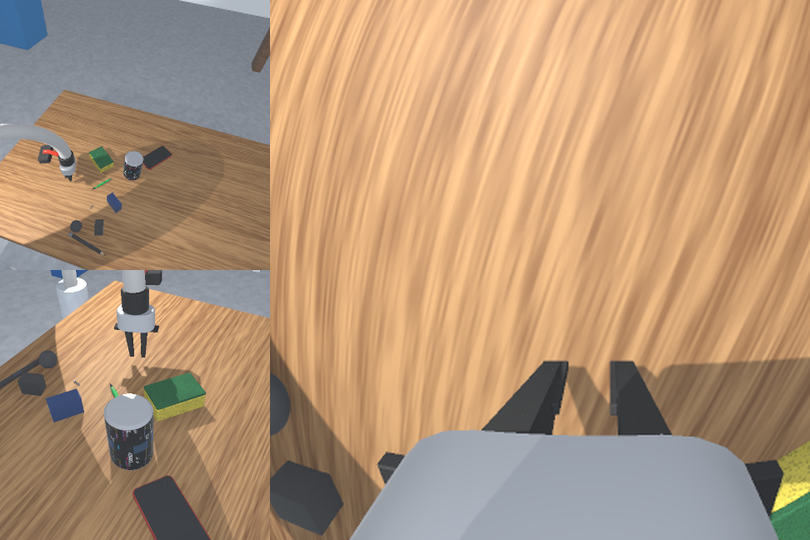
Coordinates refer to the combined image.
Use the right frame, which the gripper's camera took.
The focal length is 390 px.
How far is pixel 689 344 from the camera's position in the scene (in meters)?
0.154

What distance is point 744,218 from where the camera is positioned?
0.453 ft

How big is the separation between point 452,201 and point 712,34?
0.126 meters

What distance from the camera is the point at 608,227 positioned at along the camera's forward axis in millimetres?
148

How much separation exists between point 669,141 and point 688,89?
23 mm

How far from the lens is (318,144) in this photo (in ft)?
0.529

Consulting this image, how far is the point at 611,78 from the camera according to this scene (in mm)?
135

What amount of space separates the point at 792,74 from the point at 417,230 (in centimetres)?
17.1

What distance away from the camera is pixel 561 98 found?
0.459 feet

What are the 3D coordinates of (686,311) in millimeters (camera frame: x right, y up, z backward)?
(60, -17, -151)

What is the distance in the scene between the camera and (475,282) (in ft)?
0.534

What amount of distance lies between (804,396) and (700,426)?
0.180ft

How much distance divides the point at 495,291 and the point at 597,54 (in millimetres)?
104

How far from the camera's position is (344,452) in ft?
0.673

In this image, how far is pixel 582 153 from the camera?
0.471ft

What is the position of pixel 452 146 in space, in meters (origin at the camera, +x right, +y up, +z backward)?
(-0.037, 0.050, -0.151)

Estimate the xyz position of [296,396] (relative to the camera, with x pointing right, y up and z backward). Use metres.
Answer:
(-0.154, -0.076, -0.201)
